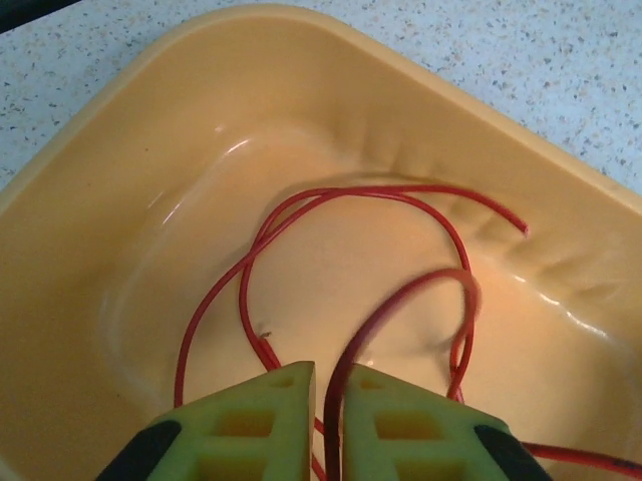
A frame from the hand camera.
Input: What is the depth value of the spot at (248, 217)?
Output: 0.178 m
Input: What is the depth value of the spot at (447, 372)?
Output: 0.160 m
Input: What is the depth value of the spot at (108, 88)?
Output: 0.122 m
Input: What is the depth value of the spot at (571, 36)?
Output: 0.207 m
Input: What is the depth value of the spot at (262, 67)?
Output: 0.147 m
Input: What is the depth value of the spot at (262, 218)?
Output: 0.178 m
